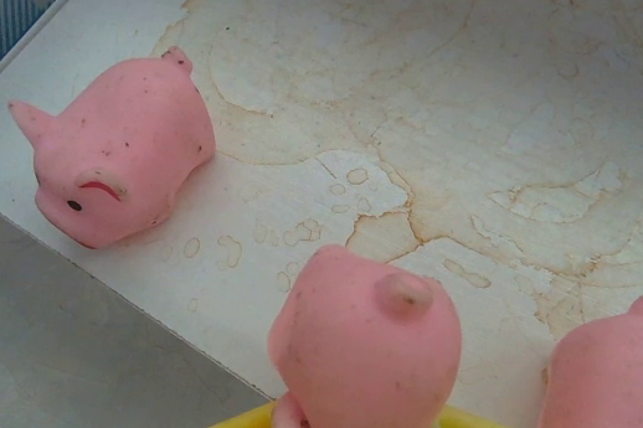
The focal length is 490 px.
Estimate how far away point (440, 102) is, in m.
0.129
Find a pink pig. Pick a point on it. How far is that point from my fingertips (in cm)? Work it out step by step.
Where the fingertips would meet: pixel (357, 424), depth ≈ 9.3 cm
Pink pig: pixel (116, 155), depth ≈ 10.4 cm
Forward = object depth - fingertip depth = 10.4 - 9.3 = 1.1 cm
Right of the fingertips ≈ -5.2 cm
Down from the fingertips ≈ -5.3 cm
Total distance = √(forward² + right² + down²) = √(1.1² + (-5.2)² + (-5.3)²) = 7.5 cm
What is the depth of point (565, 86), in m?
0.128
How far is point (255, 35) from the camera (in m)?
0.142
